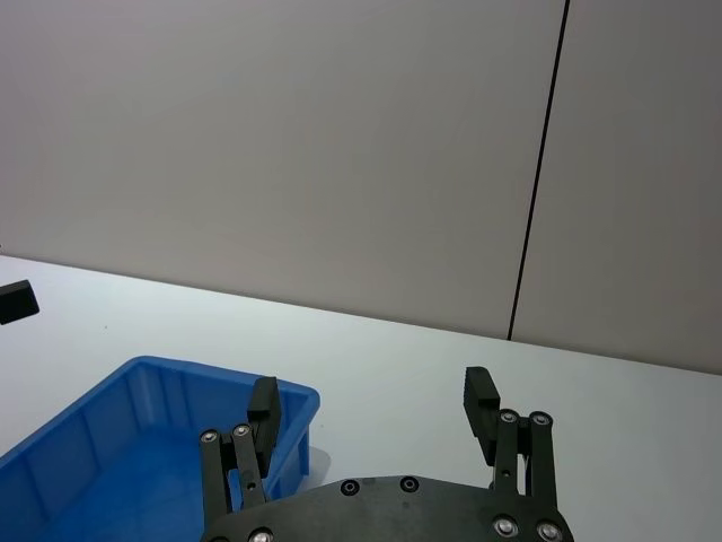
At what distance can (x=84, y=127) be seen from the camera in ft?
2.012

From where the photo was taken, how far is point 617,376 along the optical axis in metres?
0.492

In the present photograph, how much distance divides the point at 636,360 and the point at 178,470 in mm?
513

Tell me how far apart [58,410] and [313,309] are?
0.312m

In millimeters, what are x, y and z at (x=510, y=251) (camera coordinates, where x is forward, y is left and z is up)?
(526, -179, 24)

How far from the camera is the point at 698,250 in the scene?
461mm

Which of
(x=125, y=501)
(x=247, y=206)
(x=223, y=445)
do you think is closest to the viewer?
(x=223, y=445)

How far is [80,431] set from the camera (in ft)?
1.088

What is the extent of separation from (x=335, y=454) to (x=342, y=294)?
10.31 inches

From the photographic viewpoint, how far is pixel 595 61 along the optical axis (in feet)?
1.414

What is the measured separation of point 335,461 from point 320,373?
0.125 meters

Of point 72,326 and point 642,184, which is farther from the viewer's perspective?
point 72,326

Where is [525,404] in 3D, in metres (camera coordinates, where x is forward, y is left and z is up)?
(0.450, -0.168, -0.136)

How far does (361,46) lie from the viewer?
495 mm

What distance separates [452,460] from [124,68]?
0.599 metres

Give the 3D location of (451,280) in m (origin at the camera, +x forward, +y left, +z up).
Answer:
(0.562, -0.116, -0.012)

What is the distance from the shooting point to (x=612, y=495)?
1.165 feet

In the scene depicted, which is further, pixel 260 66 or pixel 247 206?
pixel 247 206

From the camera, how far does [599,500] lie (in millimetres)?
350

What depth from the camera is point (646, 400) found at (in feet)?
1.499

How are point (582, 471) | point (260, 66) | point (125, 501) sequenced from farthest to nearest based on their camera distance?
point (260, 66) → point (582, 471) → point (125, 501)

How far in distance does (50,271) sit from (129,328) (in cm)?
25.2

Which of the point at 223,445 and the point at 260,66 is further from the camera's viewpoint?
the point at 260,66
